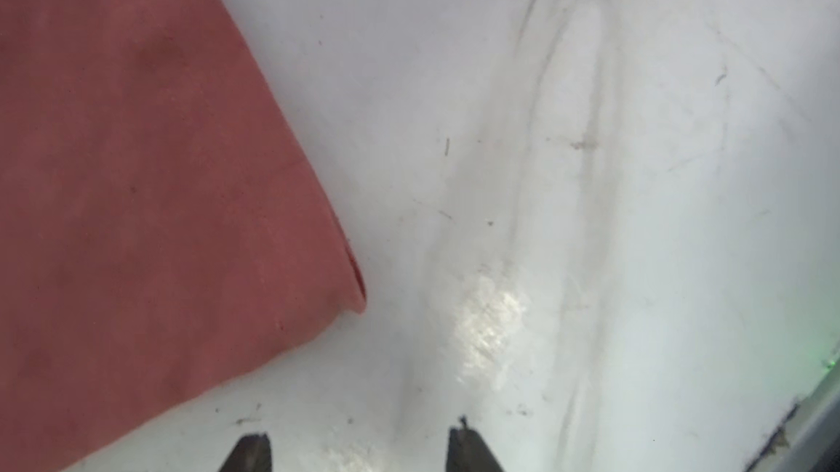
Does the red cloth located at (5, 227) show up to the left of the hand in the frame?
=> Yes
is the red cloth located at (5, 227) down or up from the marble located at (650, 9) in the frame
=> down
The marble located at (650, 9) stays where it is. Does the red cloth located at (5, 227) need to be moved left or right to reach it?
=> right
